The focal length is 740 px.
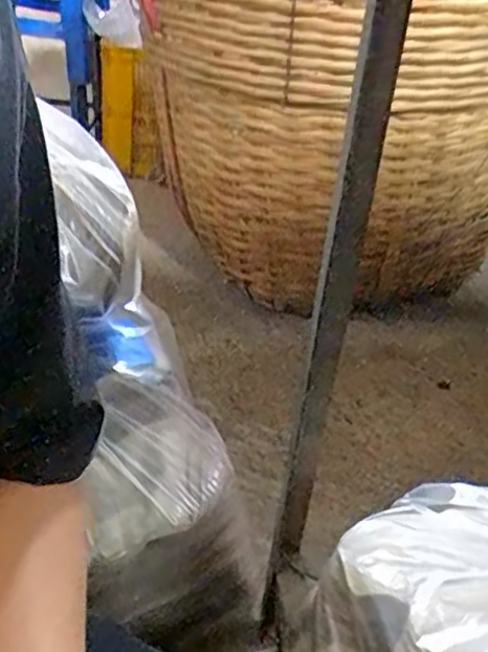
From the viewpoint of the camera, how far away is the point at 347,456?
106.9 centimetres

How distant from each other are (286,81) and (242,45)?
3.49 inches

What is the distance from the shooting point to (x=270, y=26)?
3.381ft

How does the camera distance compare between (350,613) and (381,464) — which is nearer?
(350,613)

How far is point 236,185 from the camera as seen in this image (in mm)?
1212

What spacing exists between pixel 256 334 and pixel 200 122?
0.40 m

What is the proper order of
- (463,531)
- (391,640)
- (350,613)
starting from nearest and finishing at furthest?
(391,640) < (350,613) < (463,531)

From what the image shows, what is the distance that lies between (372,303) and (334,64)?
1.569 ft

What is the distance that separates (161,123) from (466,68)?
54.6 centimetres

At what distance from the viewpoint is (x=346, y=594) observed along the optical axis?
1.706ft

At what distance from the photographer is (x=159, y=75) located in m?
1.27

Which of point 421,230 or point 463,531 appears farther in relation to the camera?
point 421,230

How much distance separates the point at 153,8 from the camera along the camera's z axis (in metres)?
1.17

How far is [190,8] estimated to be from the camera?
1114 mm

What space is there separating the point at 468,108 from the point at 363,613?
0.87 meters

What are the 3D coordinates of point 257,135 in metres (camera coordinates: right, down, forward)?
(0.021, -0.293, 1.145)

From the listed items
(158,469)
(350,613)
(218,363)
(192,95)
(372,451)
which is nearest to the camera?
(350,613)

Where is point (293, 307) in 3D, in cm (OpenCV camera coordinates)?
(8.6, -3.1, 126.2)

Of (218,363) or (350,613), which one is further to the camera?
(218,363)

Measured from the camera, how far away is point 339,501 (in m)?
0.96

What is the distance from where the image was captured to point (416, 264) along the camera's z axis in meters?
1.27

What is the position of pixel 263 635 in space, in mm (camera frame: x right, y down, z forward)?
(20, 315, 744)

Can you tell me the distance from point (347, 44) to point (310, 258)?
0.34 metres
